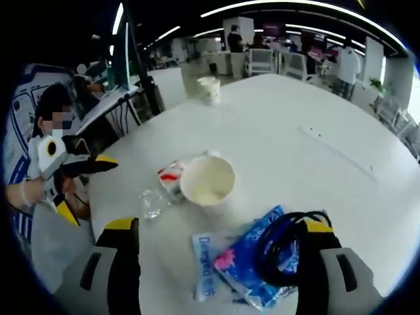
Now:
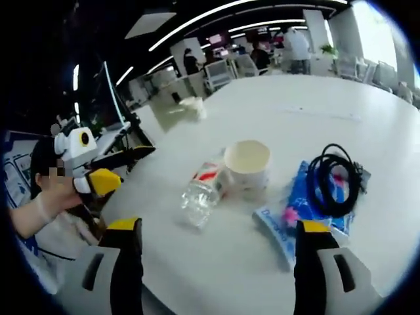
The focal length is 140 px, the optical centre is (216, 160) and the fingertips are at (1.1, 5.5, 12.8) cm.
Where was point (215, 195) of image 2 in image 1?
[171, 198]
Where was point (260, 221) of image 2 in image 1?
[193, 247]
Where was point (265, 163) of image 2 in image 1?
[221, 195]
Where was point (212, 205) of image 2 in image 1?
[167, 204]
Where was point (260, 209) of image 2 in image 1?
[200, 235]
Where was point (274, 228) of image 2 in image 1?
[201, 259]
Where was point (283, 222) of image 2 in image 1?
[215, 258]
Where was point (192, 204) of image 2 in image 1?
[149, 196]
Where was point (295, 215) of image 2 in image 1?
[230, 260]
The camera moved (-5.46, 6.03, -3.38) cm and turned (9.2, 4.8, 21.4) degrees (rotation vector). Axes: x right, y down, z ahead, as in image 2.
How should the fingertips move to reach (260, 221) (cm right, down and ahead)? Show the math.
In image 1: (193, 247)
Lens distortion: too large to triangulate
Depth by eye ≈ 19.5 cm
Right of the camera ≈ 6.9 cm
Down from the camera ≈ 9.6 cm
From the fingertips = (right, down, depth) − fingertips = (6.9, 9.6, 19.5) − (1.1, 5.5, 12.8) = (5.8, 4.1, 6.7) cm
Is that point where the fingertips would close? no
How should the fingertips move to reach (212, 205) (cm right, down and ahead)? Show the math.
In image 1: (167, 204)
Lens distortion: too large to triangulate
Depth by eye ≈ 23.2 cm
Right of the camera ≈ -0.6 cm
Down from the camera ≈ 7.8 cm
From the fingertips = (right, down, depth) − fingertips = (-0.6, 7.8, 23.2) − (1.1, 5.5, 12.8) = (-1.7, 2.3, 10.4) cm
Is that point where the fingertips would close? no
